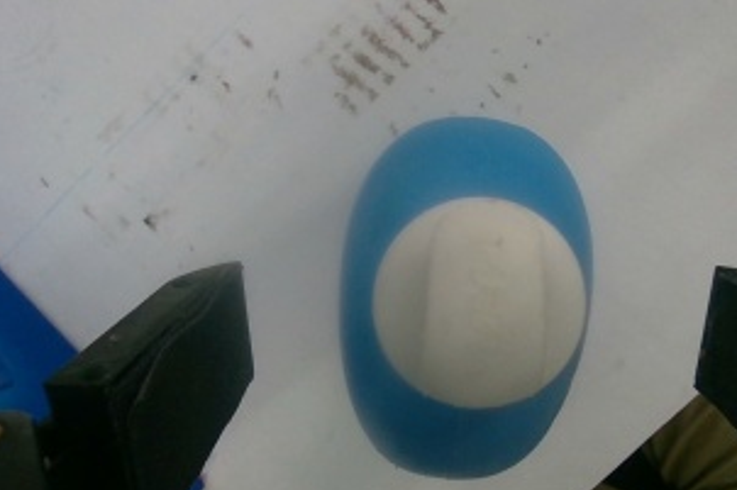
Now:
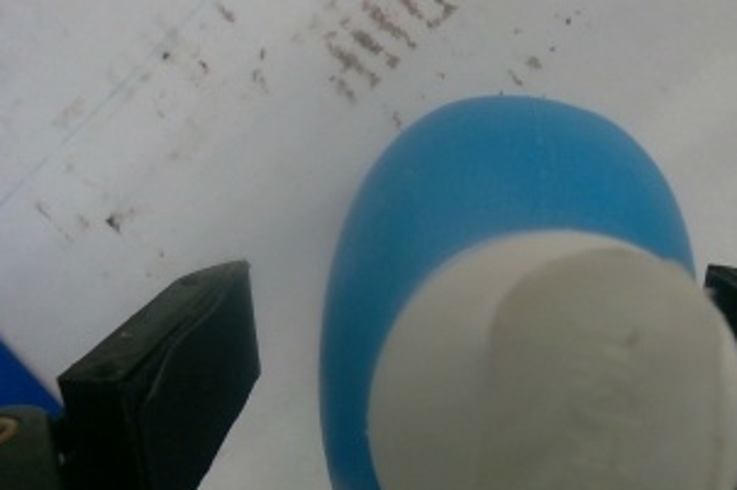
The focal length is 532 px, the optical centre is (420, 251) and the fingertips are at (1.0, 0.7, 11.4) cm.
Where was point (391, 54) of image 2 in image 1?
[387, 73]
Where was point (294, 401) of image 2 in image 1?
[317, 358]
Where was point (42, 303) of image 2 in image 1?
[88, 293]
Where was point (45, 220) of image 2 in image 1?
[90, 221]
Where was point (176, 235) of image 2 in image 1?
[204, 232]
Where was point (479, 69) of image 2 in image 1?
[463, 84]
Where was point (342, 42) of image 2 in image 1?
[345, 63]
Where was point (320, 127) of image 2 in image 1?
[327, 137]
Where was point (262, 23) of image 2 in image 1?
[276, 48]
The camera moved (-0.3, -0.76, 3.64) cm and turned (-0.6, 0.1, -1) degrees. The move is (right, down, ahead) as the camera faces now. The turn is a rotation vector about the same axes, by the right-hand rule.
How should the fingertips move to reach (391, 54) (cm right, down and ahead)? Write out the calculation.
In image 1: (387, 73)
Lens distortion: small
With the camera's turn undone = (387, 73) rotated by (0.6, -0.1, 1) degrees = (389, 66)
Shift in y = 66 − 54 = 12 px
Pixels from centre = 66 − 251 = -185 px
Depth = (focal length × move down − pixels from centre × move ahead) ÷ shift = (532 × (-0.76) − (-185) × 3.64) ÷ 12 = (-404.32 − (-673.4)) ÷ 12 = 269.08 ÷ 12 = 22.4 cm
Right of the camera = (x − centre x) × depth ÷ focal length = (391 − 420) × 22.4 ÷ 532 = -1.2 cm
Down from the camera = (y − centre y) × depth ÷ focal length = (54 − 251) × 22.4 ÷ 532 = -8.3 cm
Offset = (right, down, depth) − fingertips = (-1.2, -8.3, 22.4) − (1.0, 0.7, 11.4) = (-2.2, -9.0, 11.0) cm
Is that point where the fingertips would close? no
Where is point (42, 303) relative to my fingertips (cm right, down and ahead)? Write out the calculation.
In image 1: (88, 293)
Lens distortion: small
With the camera's turn undone = (88, 293) rotated by (0.6, -0.1, 1) degrees = (86, 282)
Shift in x = 86 − 42 = 44 px
Pixels from centre = 86 − 420 = -334 px
Depth = (focal length × move right − pixels from centre × move ahead) ÷ shift = (532 × (-0.3) − (-334) × 3.64) ÷ 44 = (-159.6 − (-1215.76)) ÷ 44 = 1056.16 ÷ 44 = 24.0 cm
Right of the camera ≈ -17.2 cm
Down from the camera ≈ 2.4 cm
Offset = (right, down, depth) − fingertips = (-17.2, 2.4, 24.0) − (1.0, 0.7, 11.4) = (-18.2, 1.7, 12.6) cm
Is that point where the fingertips would close? no
